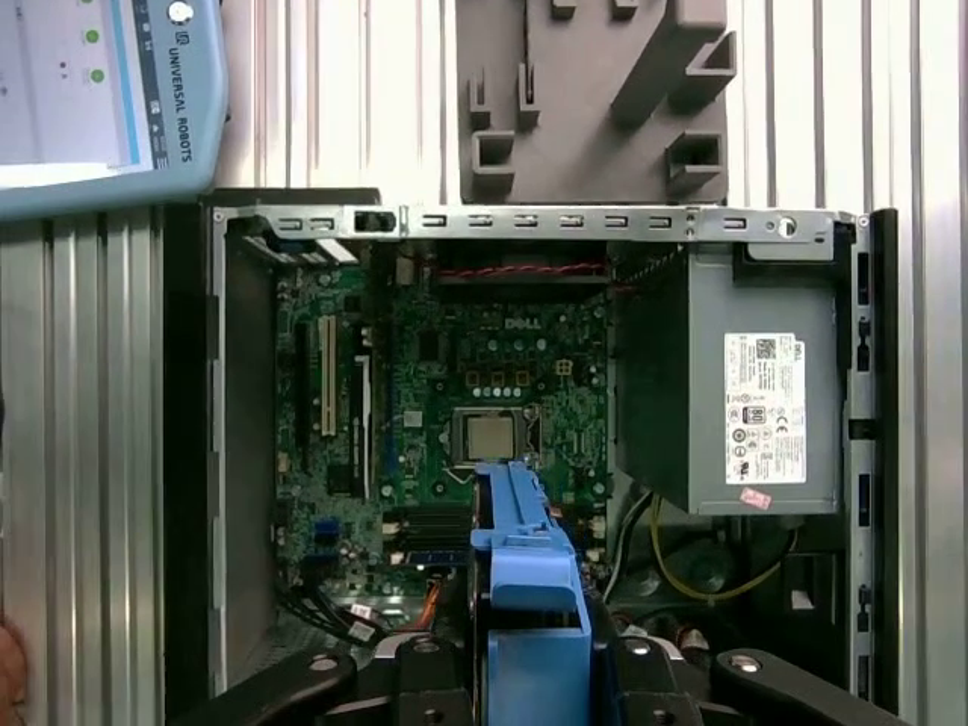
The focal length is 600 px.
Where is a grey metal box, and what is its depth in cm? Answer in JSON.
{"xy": [693, 306], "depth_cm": 30.6}
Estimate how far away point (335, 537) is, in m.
0.431
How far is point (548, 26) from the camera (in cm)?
45.1
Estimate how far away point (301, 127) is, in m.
0.452
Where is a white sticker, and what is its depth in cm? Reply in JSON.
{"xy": [764, 366], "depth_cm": 30.7}
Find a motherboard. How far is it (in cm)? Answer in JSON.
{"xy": [409, 386], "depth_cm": 44.1}
